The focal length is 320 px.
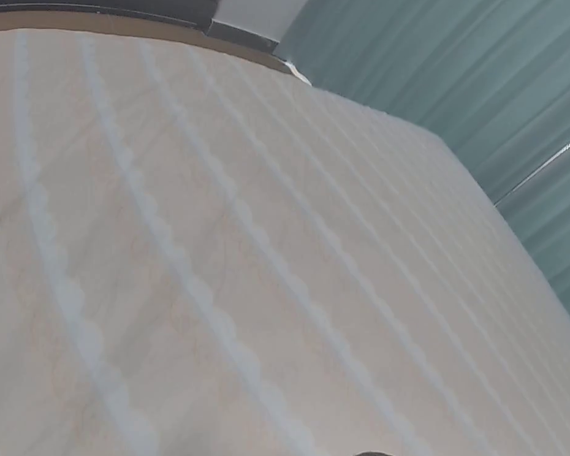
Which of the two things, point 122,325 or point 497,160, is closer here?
point 122,325

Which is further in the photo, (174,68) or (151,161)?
(174,68)

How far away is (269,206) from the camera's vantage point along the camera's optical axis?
0.321m

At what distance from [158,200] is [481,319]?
42.5cm

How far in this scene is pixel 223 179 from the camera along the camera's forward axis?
31.6 cm

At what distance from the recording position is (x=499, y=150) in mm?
1183

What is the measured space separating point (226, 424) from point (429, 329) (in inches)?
9.60

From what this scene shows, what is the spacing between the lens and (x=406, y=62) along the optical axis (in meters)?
1.480

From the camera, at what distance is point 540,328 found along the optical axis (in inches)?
19.92

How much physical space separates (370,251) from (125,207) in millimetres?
245

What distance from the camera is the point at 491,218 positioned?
2.632ft

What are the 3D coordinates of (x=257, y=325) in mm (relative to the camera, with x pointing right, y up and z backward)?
(-22, -67, -225)

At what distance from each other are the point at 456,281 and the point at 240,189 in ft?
1.068

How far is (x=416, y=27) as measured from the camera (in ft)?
4.664

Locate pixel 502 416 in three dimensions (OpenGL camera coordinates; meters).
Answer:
(0.246, -0.216, -0.264)

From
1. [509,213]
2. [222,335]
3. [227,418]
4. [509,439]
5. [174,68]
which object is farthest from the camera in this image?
[509,213]

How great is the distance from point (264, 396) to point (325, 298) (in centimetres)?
10.8

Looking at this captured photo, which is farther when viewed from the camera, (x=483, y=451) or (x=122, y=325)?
(x=483, y=451)

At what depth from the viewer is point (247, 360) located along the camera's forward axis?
20.2 centimetres

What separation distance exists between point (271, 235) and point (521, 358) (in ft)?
1.410

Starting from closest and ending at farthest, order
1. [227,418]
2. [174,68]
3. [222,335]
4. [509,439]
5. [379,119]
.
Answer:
[227,418] → [222,335] → [509,439] → [174,68] → [379,119]

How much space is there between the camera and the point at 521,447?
0.787 ft

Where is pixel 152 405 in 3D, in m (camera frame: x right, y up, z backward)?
(-0.079, -0.090, -0.160)
